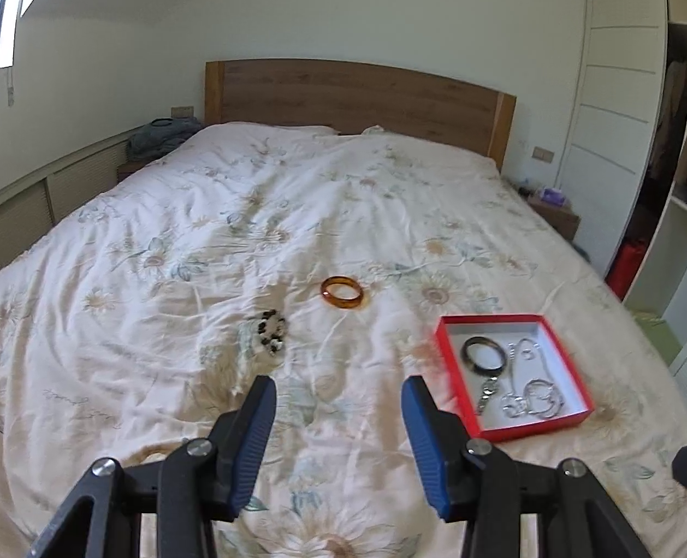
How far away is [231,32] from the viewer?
5.056 feet

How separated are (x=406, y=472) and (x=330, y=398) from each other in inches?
5.29

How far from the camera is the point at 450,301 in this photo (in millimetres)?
591

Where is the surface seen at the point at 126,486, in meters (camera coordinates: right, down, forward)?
(-0.053, 0.050, 0.057)

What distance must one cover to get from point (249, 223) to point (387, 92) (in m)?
1.41

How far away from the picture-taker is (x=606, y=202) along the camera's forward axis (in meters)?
1.43

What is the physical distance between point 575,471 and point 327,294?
20.19 inches

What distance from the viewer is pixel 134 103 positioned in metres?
1.57

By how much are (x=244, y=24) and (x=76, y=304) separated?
1.91 m

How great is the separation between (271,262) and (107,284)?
318mm

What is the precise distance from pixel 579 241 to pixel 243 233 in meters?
1.95

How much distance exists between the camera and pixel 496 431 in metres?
0.34

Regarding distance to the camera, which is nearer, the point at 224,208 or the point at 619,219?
the point at 224,208

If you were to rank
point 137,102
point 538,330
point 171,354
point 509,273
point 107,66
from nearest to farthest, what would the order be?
point 171,354
point 538,330
point 509,273
point 107,66
point 137,102

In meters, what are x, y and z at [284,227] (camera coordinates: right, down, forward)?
(-0.138, -0.122, 0.775)

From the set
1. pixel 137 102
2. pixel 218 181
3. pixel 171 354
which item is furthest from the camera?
pixel 137 102

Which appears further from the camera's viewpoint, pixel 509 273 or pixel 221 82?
pixel 221 82

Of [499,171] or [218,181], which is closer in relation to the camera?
[218,181]

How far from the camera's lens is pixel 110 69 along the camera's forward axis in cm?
124.4

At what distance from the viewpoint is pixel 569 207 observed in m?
1.76

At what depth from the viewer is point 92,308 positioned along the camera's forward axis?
44.6 centimetres

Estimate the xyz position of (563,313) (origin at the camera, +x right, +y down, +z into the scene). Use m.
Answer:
(0.455, 0.066, 0.584)

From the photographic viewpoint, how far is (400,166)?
135.1 centimetres
